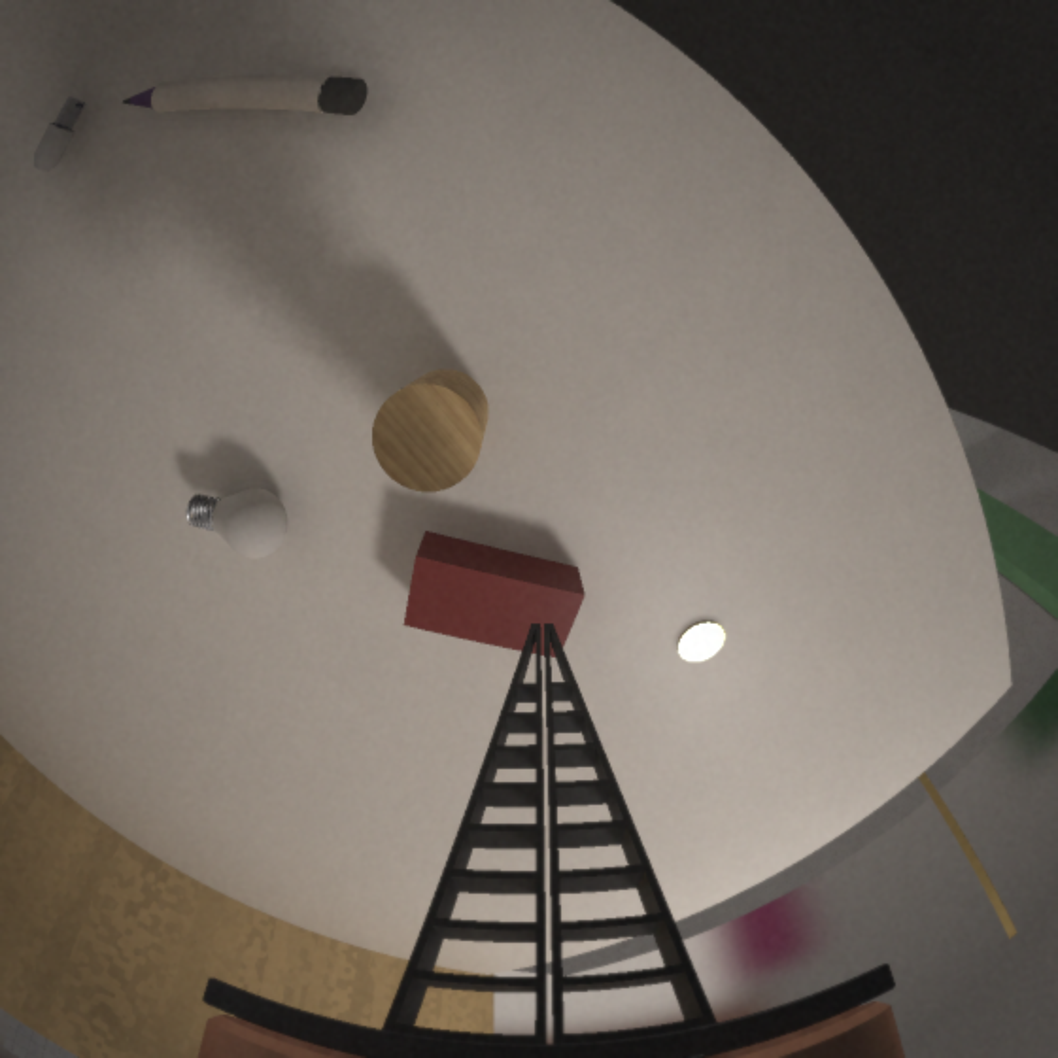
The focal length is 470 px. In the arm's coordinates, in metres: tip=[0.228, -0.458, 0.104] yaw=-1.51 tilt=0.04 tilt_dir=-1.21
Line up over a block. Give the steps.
Block: at (490, 594)
Where the gripper would land: (538, 588)
Offset right in the picture ≈ -0.018 m
Offset up in the picture ≈ -0.001 m
Picture right, in the arm's axes = (cos(yaw), sin(yaw)) = (cos(-1.51), sin(-1.51)) = (0.061, -0.998)
Picture up, in the arm's axes = (-sin(yaw), cos(yaw)) = (0.998, 0.061)
Move = offset right × picture right + offset up × picture up = -0.018 × (0.061, -0.998) + (-0.001) × (0.998, 0.061) = (-0.002, 0.018) m
New position = tip + move = (0.228, -0.458) + (-0.002, 0.018) = (0.226, -0.440) m
Length of the move = √((-0.002)² + 0.018²) = 0.018 m
Lined up before the move (within 0.02 m)? 0.018 < 0.02, so yes
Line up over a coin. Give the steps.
Coin: at (701, 641)
Where the gripper would land: (538, 588)
Offset right in the picture ≈ 0.078 m
Offset up in the picture ≈ -0.048 m
Picture right, in the arm's axes = (cos(yaw), sin(yaw)) = (cos(-1.51), sin(-1.51)) = (0.061, -0.998)
Picture up, in the arm's axes = (-sin(yaw), cos(yaw)) = (0.998, 0.061)
Move = offset right × picture right + offset up × picture up = 0.078 × (0.061, -0.998) + (-0.048) × (0.998, 0.061) = (-0.043, -0.081) m
New position = tip + move = (0.228, -0.458) + (-0.043, -0.081) = (0.185, -0.539) m
Length of the move = √((-0.043)² + (-0.081)²) = 0.092 m
Lined up before the move (within 0.02 m)? 0.092 ≥ 0.02, so no
